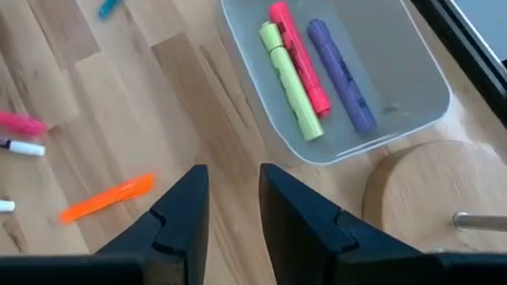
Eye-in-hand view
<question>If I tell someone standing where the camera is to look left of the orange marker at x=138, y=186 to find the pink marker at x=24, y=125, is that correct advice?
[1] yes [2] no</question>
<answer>1</answer>
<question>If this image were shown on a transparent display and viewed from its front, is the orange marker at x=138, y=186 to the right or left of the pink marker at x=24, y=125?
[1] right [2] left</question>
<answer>1</answer>
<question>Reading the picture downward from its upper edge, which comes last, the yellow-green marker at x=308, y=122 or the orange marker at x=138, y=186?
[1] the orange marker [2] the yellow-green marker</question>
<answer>1</answer>
